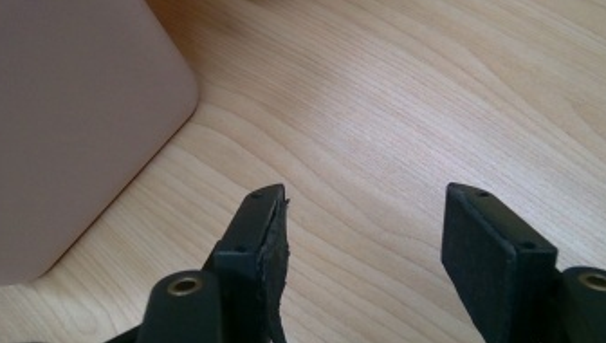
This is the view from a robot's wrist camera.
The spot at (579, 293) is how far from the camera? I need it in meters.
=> About 0.060 m.
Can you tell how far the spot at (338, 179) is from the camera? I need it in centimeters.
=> About 20.4 cm.
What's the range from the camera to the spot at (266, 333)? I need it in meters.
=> About 0.075 m.
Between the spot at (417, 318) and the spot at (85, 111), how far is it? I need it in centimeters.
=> About 17.0 cm.
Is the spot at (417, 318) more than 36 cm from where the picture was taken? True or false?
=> False.
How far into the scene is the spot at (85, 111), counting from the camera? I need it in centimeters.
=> About 17.1 cm.
